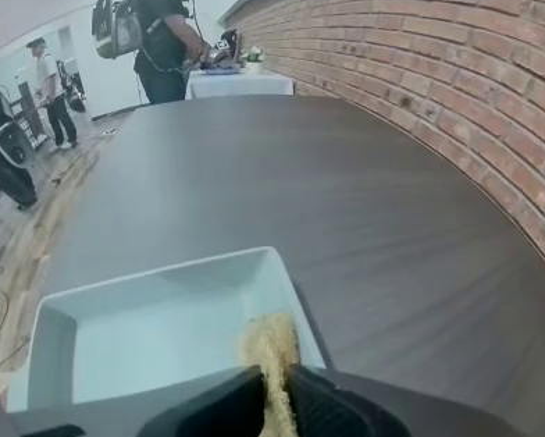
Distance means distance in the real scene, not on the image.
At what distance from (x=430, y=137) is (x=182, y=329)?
708mm

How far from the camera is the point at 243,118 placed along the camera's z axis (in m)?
0.51

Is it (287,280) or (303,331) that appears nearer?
(303,331)

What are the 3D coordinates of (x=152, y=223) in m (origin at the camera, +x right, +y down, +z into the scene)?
(-0.137, 0.001, 0.225)

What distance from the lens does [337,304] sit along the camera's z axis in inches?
6.35

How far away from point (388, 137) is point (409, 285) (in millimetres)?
471

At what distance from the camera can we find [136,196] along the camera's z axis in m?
0.26

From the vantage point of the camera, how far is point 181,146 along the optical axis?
37.9cm

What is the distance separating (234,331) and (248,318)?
0.049ft

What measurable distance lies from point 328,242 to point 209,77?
54.77 inches

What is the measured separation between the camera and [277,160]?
344mm

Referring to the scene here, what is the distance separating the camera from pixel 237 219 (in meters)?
0.23

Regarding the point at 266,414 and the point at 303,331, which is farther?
the point at 303,331

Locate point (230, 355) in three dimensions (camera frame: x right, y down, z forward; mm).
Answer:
(-30, 93, 123)

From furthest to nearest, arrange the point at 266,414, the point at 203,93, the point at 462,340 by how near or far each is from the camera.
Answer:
the point at 203,93 → the point at 462,340 → the point at 266,414

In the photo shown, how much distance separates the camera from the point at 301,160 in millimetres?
350

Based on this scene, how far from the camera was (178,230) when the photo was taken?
0.713ft
